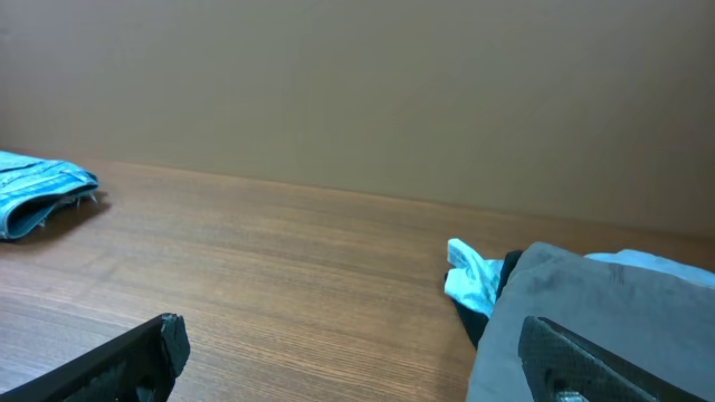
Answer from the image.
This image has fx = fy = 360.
> Relative to the hand, does the grey cloth at [641, 312] fall on the left or right? Reply in plain English.
The grey cloth at [641, 312] lies to the gripper's right.
> how far ahead along the gripper direction is the grey cloth at [641, 312]
Reply in plain English.
The remaining forward travel before the fingers are even with the grey cloth at [641, 312] is 19.9cm.
